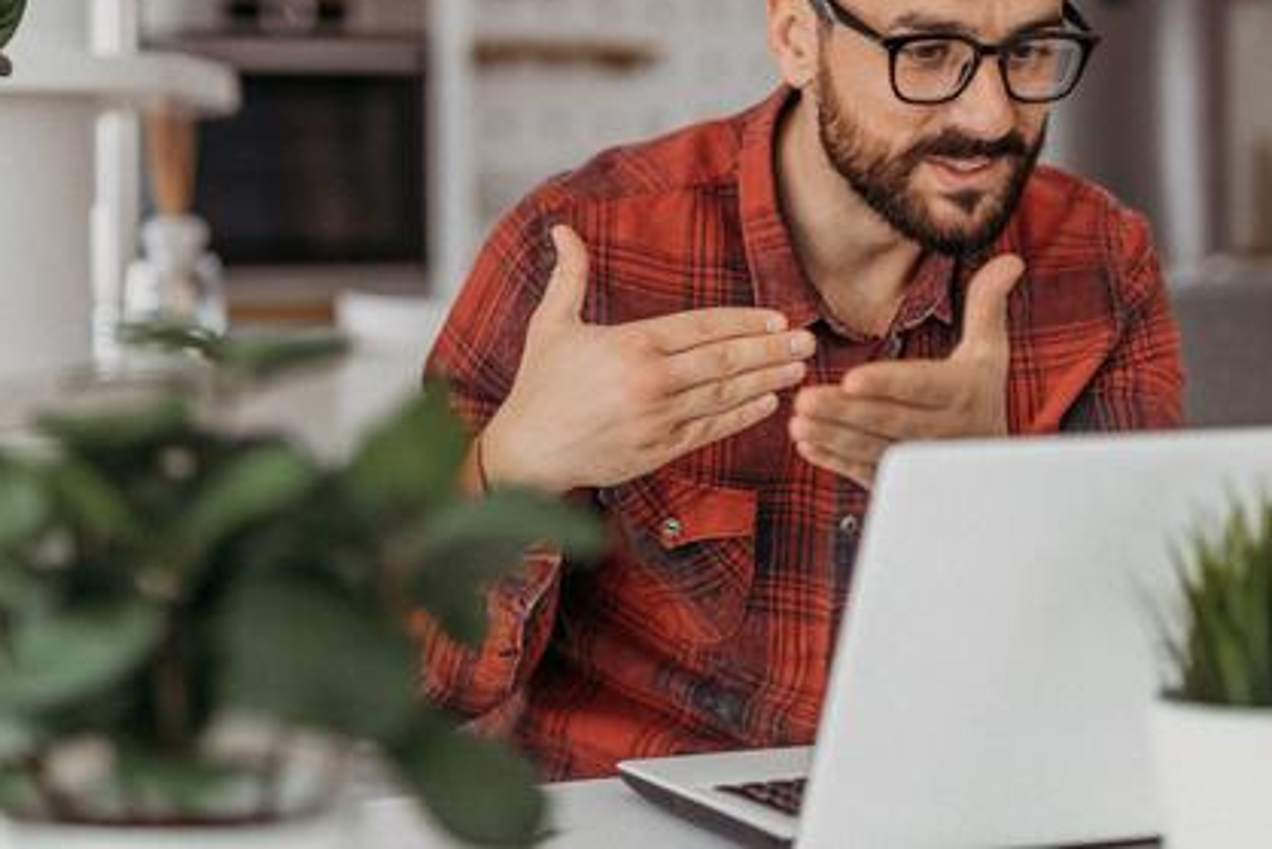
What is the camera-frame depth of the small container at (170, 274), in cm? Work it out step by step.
Edges: (184, 214), (185, 323)
Actual size parallel to the image plane ≈ 16.6 cm
Size in the image = √((185 − 184)² + (323 − 214)²) = 109 px
Focal length ≈ 2450 px
Distance from the camera = focal length × actual size / size in the image = 2450 × 16.6 / 109 = 373.1 cm
